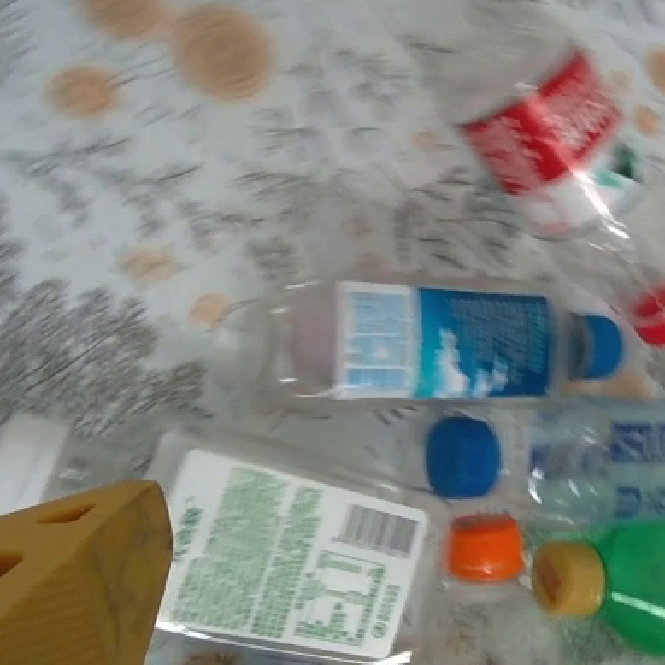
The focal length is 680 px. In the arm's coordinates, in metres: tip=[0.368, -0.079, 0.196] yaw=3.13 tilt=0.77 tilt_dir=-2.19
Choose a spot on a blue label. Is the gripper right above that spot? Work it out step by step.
Blue label: at (417, 344)
Spot straight below the gripper: (202, 427)
Offset right in the picture ~ 0.063 m
Offset up in the picture ~ 0.030 m
Picture right, in the arm's axes = (cos(yaw), sin(yaw)) = (cos(3.13), sin(3.13)) = (-1.000, 0.012)
Picture up, in the arm's axes = (-sin(yaw), cos(yaw)) = (-0.012, -1.000)
Move = offset right * picture right + offset up * picture up = 0.063 * (-1.000, 0.012) + 0.030 * (-0.012, -1.000) = (-0.063, -0.029) m
Goal = tip + move = (0.368, -0.079) + (-0.063, -0.029) = (0.305, -0.108) m
Distance to move = sqrt((-0.063)**2 + (-0.029)**2) = 0.069 m
Lined up (within 0.02 m)? 0.069 >= 0.02, so no
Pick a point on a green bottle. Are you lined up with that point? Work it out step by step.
Green bottle: at (638, 576)
Spot straight below the gripper: (202, 427)
Offset right in the picture ~ 0.180 m
Offset up in the picture ~ -0.070 m
Picture right, in the arm's axes = (cos(yaw), sin(yaw)) = (cos(3.13), sin(3.13)) = (-1.000, 0.012)
Picture up, in the arm's axes = (-sin(yaw), cos(yaw)) = (-0.012, -1.000)
Move = offset right * picture right + offset up * picture up = 0.180 * (-1.000, 0.012) + (-0.070) * (-0.012, -1.000) = (-0.179, 0.072) m
Goal = tip + move = (0.368, -0.079) + (-0.179, 0.072) = (0.189, -0.007) m
Distance to move = sqrt((-0.179)**2 + 0.072**2) = 0.193 m
Lined up (within 0.02 m)? 0.193 >= 0.02, so no
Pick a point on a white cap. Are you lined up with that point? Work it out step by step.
White cap: at (29, 443)
Spot straight below the gripper: (202, 427)
Offset right in the picture ~ -0.056 m
Offset up in the picture ~ -0.001 m
Picture right, in the arm's axes = (cos(yaw), sin(yaw)) = (cos(3.13), sin(3.13)) = (-1.000, 0.012)
Picture up, in the arm's axes = (-sin(yaw), cos(yaw)) = (-0.012, -1.000)
Move = offset right * picture right + offset up * picture up = -0.056 * (-1.000, 0.012) + (-0.001) * (-0.012, -1.000) = (0.056, 0.000) m
Goal = tip + move = (0.368, -0.079) + (0.056, 0.000) = (0.424, -0.079) m
Distance to move = sqrt(0.056**2 + 0.000**2) = 0.056 m
Lined up (within 0.02 m)? 0.056 >= 0.02, so no
